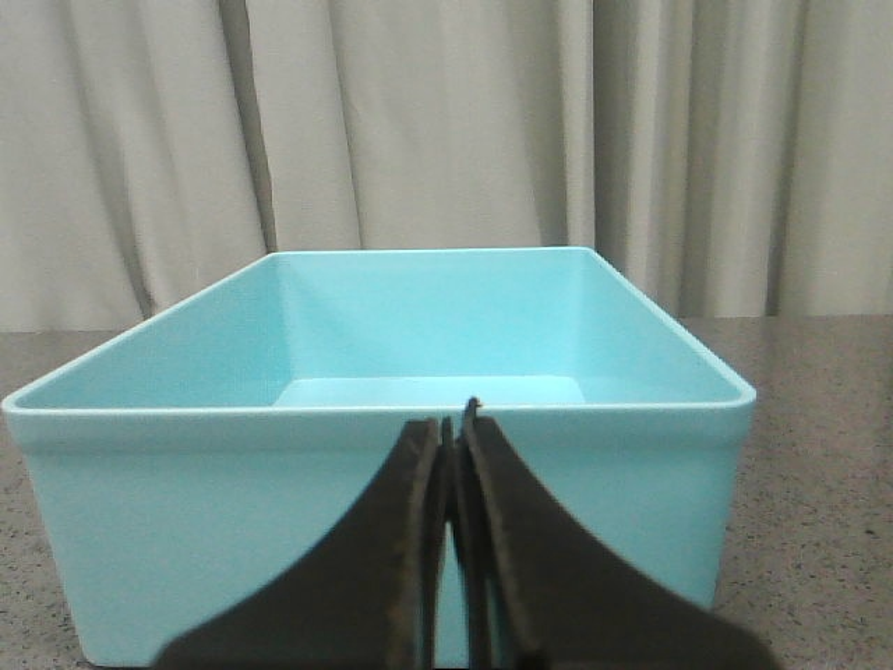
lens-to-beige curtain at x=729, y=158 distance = 27.0 inches
